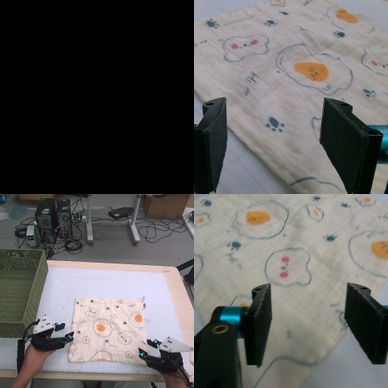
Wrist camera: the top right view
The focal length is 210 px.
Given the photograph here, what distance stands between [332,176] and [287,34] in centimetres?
19.8

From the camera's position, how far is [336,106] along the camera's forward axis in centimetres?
10.0

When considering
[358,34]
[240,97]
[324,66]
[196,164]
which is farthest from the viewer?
[358,34]

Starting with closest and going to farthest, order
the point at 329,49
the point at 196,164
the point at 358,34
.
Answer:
the point at 196,164 → the point at 329,49 → the point at 358,34

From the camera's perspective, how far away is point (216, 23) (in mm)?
261

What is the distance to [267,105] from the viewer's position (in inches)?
7.42

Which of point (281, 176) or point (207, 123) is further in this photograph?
point (281, 176)

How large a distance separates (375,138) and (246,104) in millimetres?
127

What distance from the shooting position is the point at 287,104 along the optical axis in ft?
0.65

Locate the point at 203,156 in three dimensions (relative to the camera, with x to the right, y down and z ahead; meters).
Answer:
(-0.031, 0.021, 0.068)

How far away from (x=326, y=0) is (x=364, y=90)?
9.30 inches

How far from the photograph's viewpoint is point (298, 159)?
6.29 inches

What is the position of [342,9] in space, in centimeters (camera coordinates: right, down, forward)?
(8.9, -15.6, 39.4)

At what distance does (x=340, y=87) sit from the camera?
239 millimetres

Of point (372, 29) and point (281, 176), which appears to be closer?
point (281, 176)

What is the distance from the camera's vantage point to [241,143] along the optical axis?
0.15 metres

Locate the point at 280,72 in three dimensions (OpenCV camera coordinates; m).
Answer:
(-0.012, -0.027, 0.227)

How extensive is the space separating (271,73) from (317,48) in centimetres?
9.0

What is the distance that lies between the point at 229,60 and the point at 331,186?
155 mm

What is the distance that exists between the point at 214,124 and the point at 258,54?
175 mm

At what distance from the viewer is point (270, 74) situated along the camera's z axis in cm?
22.1

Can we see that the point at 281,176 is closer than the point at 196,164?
No

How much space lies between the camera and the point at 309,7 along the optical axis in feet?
1.22
